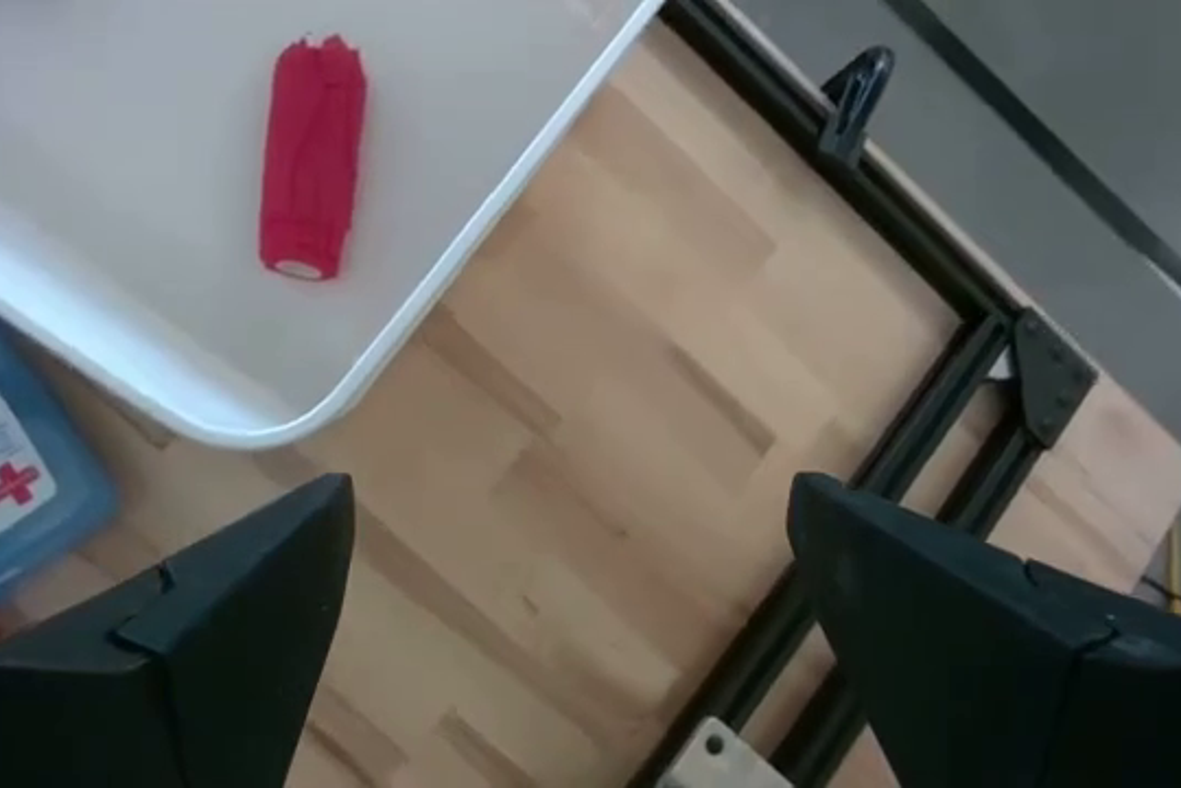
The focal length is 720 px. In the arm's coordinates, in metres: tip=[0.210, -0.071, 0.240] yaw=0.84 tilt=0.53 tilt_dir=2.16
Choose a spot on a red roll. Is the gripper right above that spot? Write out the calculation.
Red roll: pixel (320, 79)
Going straight down, the gripper lands at: (471, 505)
Offset right in the image ~ -0.078 m
Offset up in the image ~ 0.196 m
Image right, in the arm's axes = (cos(yaw), sin(yaw)) = (cos(0.84), sin(0.84)) = (0.667, 0.745)
Image up, in the arm's axes = (-sin(yaw), cos(yaw)) = (-0.745, 0.667)
Move = offset right * image right + offset up * image up = -0.078 * (0.667, 0.745) + 0.196 * (-0.745, 0.667) = (-0.198, 0.073) m
New position = tip + move = (0.210, -0.071) + (-0.198, 0.073) = (0.012, 0.002) m
Length of the move = sqrt((-0.198)**2 + 0.073**2) = 0.211 m
Lined up (within 0.02 m)? 0.211 >= 0.02, so no
